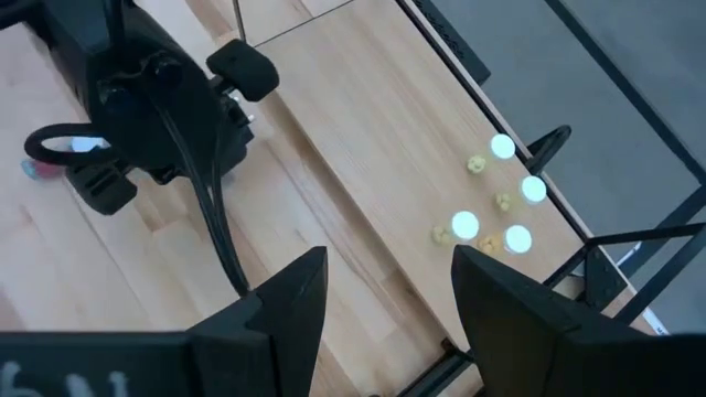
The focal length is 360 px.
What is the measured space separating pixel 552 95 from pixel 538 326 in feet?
5.84

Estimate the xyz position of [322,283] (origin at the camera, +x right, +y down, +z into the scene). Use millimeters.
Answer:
(-9, 22, 94)

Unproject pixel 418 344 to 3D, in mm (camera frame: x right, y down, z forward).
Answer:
(69, 162, 401)

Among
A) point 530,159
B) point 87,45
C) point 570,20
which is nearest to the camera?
point 87,45

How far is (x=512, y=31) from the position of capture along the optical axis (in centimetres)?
161.1

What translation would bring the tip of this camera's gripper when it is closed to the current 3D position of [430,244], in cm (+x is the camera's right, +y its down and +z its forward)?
(6.8, 2.9, 27.5)

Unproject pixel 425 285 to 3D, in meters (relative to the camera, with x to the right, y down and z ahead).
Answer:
(0.071, 0.088, 0.373)

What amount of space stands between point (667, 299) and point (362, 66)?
5.488ft

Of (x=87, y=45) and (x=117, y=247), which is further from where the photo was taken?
(x=117, y=247)

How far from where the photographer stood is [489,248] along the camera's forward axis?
0.38m

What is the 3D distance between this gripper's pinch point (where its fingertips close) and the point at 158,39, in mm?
156

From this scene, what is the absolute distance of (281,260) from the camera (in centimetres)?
39.8

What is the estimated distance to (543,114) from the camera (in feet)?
5.02

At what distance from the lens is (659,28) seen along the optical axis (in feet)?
5.80

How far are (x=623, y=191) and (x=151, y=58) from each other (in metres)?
1.81

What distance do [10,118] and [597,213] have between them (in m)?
1.73

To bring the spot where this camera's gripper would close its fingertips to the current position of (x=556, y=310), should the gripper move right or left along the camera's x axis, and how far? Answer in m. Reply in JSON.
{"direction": "right", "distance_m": 0.026}

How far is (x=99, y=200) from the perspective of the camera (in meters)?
0.27

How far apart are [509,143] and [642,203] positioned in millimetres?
1560

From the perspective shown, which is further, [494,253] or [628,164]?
[628,164]

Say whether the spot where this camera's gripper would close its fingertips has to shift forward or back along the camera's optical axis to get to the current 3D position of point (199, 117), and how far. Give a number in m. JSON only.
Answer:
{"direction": "forward", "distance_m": 0.092}

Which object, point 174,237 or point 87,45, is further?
point 174,237

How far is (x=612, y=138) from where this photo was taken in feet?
5.11

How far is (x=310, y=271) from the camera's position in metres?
0.09

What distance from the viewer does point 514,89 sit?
5.034 ft

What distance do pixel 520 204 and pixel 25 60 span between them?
0.59 meters

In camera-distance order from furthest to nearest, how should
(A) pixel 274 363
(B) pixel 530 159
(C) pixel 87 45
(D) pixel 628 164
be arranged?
(D) pixel 628 164, (B) pixel 530 159, (C) pixel 87 45, (A) pixel 274 363
